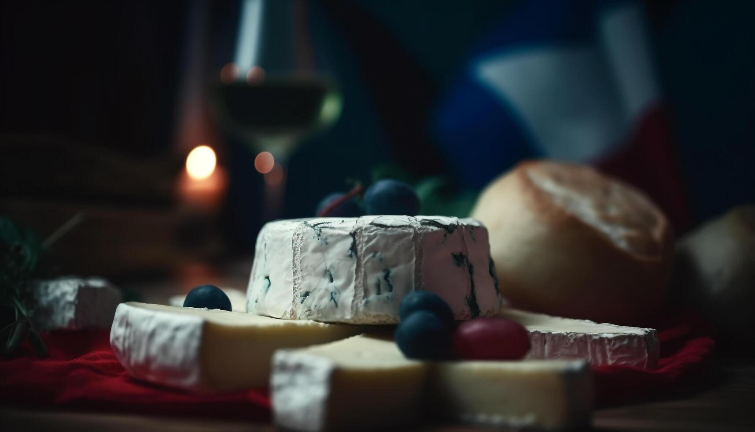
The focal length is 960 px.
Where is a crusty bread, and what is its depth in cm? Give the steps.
Location: (576, 242)
Endpoints: (479, 197), (665, 286)
Apparent size = sqrt((665 - 479)^2 + (286 - 197)^2) = 206 px
True size: about 10.4 cm
Distance from the camera = focal length * true size / apparent size = 960 * 10.4 / 206 = 48.5 cm
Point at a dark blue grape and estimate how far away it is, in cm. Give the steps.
Location: (391, 198)
Endpoints: (365, 197), (419, 200)
Apparent size = sqrt((419 - 365)^2 + (200 - 197)^2) = 54 px
True size: about 2.4 cm
Distance from the camera = focal length * true size / apparent size = 960 * 2.4 / 54 = 42.7 cm
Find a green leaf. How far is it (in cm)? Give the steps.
Location: (443, 197)
Endpoints: (414, 189), (472, 206)
Apparent size = sqrt((472 - 414)^2 + (206 - 189)^2) = 60 px
True size: about 3.4 cm
Distance from the camera = focal length * true size / apparent size = 960 * 3.4 / 60 = 54.4 cm
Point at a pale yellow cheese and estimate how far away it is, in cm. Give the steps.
Location: (210, 345)
Endpoints: (112, 345), (366, 329)
Apparent size = sqrt((366 - 112)^2 + (345 - 329)^2) = 255 px
True size: about 9.5 cm
Distance from the camera = focal length * true size / apparent size = 960 * 9.5 / 255 = 35.8 cm
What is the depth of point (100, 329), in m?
0.454
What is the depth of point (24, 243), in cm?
44.6
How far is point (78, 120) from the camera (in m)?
0.722
